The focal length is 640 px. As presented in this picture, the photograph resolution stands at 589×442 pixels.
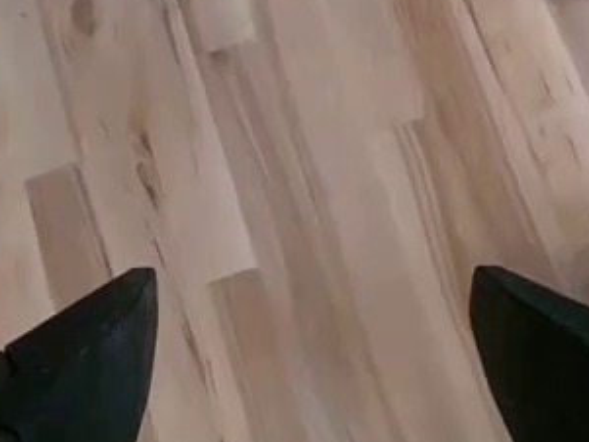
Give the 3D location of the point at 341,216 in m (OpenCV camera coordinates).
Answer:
(0.028, -0.003, 0.390)

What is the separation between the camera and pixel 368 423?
1.225ft

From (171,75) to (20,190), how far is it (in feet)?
0.41

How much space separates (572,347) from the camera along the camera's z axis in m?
0.08

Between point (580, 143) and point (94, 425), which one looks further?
point (580, 143)

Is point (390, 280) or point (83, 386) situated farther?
point (390, 280)

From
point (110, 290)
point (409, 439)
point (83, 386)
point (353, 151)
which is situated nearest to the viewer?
point (83, 386)

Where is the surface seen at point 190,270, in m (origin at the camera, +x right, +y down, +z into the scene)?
(-0.065, 0.031, 0.393)

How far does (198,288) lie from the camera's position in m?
0.39

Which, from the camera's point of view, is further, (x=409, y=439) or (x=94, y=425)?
(x=409, y=439)

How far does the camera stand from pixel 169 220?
1.306ft

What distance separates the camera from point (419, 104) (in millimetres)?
395

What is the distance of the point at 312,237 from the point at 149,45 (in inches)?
6.64

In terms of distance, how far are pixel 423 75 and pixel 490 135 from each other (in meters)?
0.06

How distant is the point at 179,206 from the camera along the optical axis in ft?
1.31

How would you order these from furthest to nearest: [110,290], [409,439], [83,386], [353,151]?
[353,151]
[409,439]
[110,290]
[83,386]

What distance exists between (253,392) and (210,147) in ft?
0.50

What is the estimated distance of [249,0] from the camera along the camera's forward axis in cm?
41.4

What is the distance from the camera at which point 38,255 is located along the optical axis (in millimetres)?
402

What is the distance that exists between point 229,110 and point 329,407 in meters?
0.19

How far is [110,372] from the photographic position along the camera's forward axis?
0.08m

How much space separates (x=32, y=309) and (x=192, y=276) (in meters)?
0.11

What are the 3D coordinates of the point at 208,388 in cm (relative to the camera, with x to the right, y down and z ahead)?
(-5.2, 9.9, 38.3)
